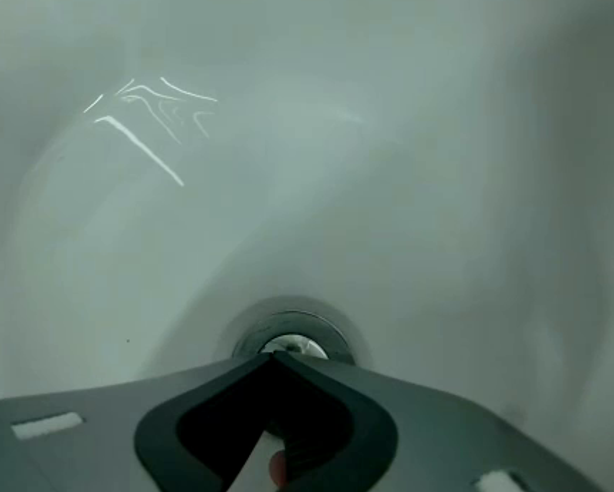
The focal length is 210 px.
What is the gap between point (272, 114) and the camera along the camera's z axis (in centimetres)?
18.8

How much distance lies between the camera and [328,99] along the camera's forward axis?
0.172 meters

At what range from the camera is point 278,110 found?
187 millimetres

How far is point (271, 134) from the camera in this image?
7.30 inches

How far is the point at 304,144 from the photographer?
0.585ft

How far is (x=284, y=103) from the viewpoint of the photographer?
0.610 ft

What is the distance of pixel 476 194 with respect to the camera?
0.139 m

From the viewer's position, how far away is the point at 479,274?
0.460 feet
